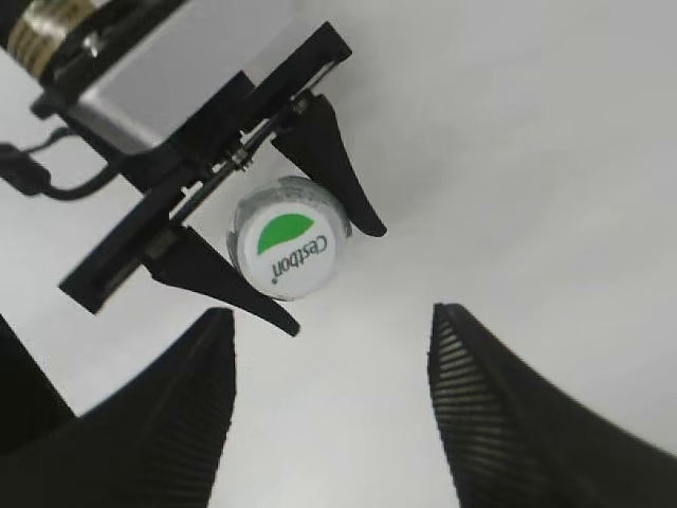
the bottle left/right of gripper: left
